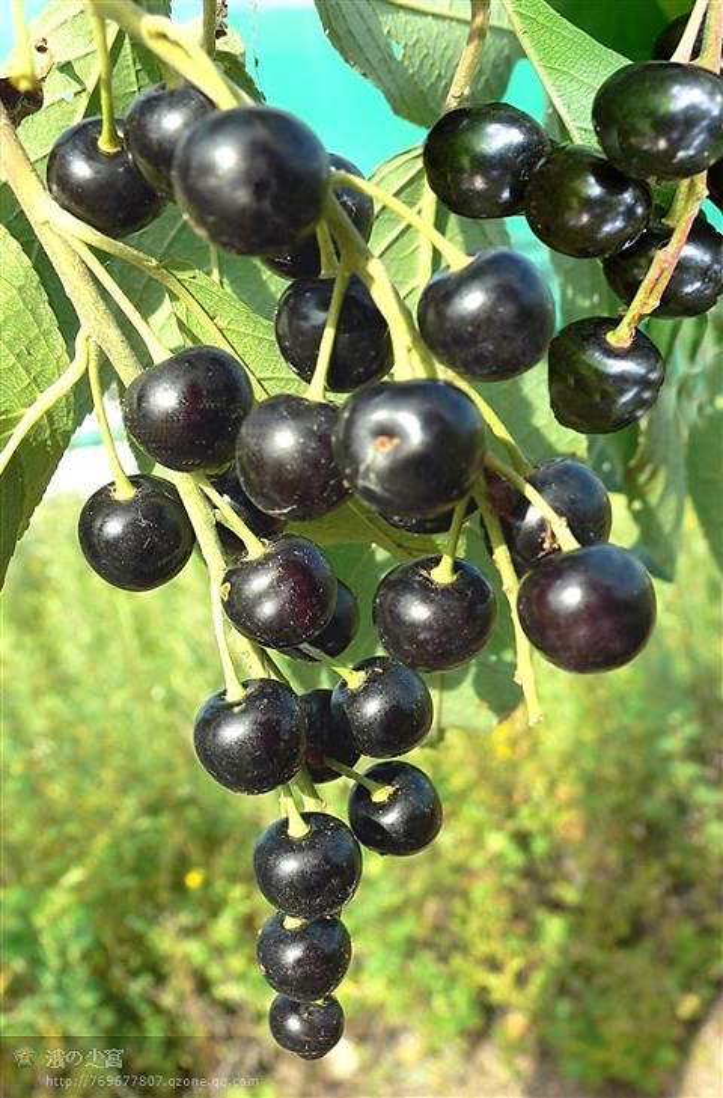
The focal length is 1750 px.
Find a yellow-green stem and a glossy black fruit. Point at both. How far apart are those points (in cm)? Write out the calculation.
Yellow-green stem: at (509, 594), depth ≈ 12.5 cm
Glossy black fruit: at (250, 179), depth ≈ 10.8 cm
Offset in the image plane ≈ 3.1 cm
Depth offset = 12.5 − 10.8 = 1.7 cm
Straight-line distance = √(offset in the image plane² + depth offset²) = √(3.1² + 1.7²) = 3.5 cm
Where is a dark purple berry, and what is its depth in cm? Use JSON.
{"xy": [588, 607], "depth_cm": 11.6}
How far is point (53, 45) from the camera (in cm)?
18.4
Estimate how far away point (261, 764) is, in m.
0.14
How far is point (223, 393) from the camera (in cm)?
13.5
